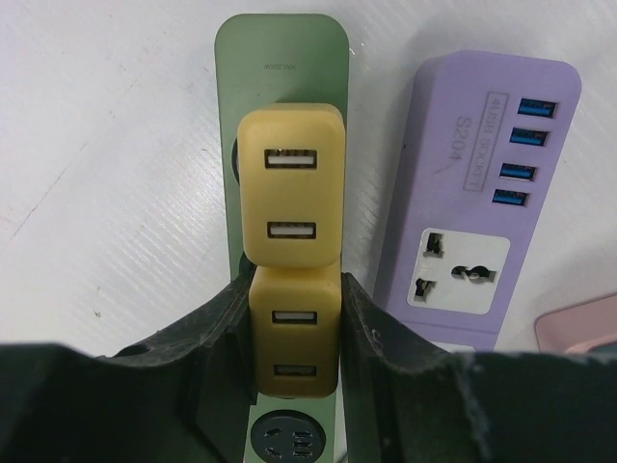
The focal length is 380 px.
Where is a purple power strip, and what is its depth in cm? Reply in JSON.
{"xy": [492, 115], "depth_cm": 12.0}
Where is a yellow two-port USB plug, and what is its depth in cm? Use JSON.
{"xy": [290, 142], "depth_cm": 8.4}
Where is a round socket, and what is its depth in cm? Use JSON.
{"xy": [285, 436], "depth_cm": 17.9}
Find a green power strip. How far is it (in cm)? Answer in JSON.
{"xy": [275, 58], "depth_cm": 11.7}
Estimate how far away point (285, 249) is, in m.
0.094
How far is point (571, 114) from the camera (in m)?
0.120
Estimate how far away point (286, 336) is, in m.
0.105
